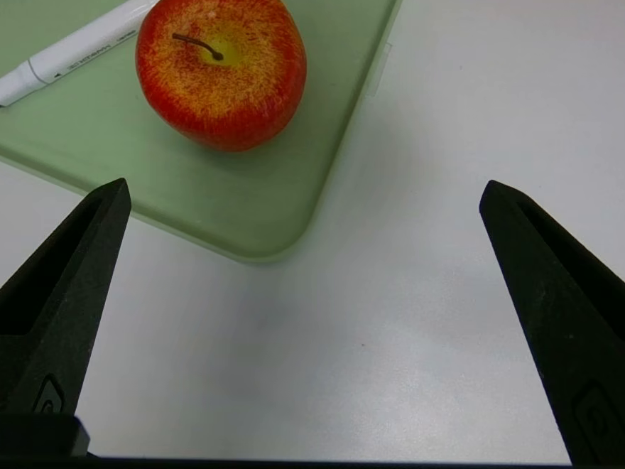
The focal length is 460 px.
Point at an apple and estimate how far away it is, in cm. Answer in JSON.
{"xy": [220, 45], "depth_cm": 20.1}
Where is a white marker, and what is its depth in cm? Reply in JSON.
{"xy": [113, 27], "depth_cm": 26.3}
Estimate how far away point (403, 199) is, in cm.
24.7
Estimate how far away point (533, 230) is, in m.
0.092
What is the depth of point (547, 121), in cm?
23.6
